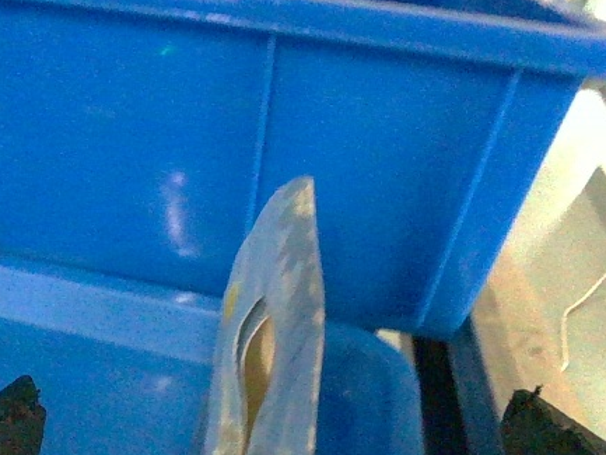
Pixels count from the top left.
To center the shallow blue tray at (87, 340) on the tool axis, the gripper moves 8.8 cm to the left and 12.1 cm down.
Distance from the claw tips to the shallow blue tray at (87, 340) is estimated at 22.8 cm.
